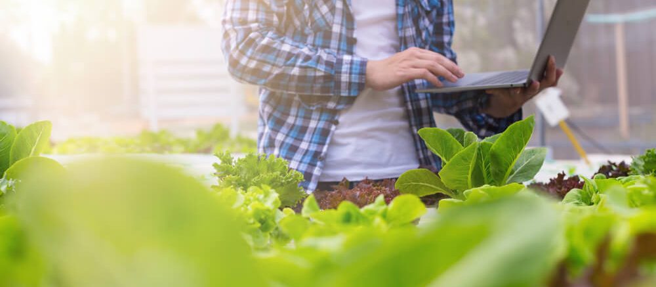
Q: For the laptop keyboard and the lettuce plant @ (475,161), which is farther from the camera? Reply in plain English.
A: The laptop keyboard is deeper.
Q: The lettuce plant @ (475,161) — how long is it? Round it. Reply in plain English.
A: I make the lettuce plant @ (475,161) about 0.2 m.
